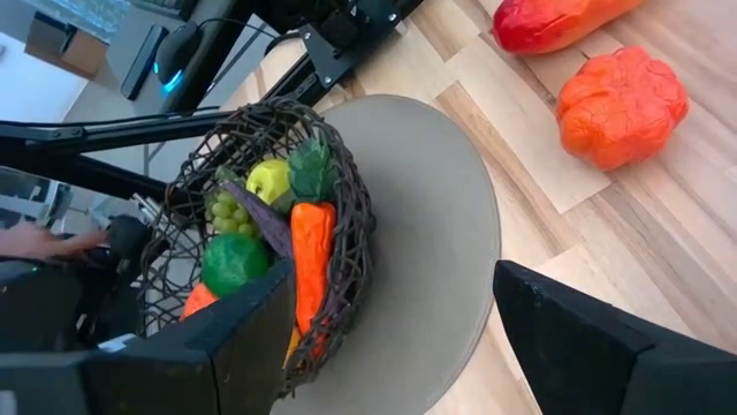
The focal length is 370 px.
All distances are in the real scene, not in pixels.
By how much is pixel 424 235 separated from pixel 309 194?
0.115m

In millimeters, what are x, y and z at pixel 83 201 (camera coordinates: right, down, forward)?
(-2167, -69, 2851)

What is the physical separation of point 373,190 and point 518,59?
0.190 metres

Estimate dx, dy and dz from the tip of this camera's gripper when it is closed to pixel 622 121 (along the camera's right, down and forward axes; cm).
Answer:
(15.1, -7.4, 12.1)

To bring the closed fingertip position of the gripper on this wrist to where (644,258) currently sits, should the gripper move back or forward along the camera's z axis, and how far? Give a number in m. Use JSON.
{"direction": "forward", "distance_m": 0.141}

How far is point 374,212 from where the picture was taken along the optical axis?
39.7 centimetres

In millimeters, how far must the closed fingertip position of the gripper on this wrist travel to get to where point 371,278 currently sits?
269

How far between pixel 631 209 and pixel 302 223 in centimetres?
25.0

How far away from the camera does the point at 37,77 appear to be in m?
3.976

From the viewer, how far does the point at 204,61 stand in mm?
655

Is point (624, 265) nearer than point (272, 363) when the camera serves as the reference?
No

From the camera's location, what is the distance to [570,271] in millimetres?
275

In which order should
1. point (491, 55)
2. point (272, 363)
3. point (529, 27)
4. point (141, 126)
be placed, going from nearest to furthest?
point (272, 363) → point (529, 27) → point (491, 55) → point (141, 126)

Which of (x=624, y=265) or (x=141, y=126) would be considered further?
(x=141, y=126)

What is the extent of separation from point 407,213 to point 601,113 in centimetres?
18.7

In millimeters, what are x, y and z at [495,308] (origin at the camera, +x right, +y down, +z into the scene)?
(106, 79, 299)

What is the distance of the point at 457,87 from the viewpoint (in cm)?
38.1

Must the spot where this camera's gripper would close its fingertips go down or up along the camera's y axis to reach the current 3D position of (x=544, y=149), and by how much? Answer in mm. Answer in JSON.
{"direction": "up", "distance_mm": 70}

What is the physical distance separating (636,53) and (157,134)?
501 mm

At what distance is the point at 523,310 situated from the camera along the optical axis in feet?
0.297

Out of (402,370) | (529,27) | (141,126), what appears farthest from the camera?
(141,126)

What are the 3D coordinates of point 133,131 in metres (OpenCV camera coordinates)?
(-0.291, -0.098, 0.466)

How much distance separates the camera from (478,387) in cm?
29.0

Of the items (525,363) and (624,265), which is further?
(624,265)

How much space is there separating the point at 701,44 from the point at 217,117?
0.498 meters

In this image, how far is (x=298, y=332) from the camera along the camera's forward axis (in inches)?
12.18

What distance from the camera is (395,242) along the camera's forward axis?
37.2cm
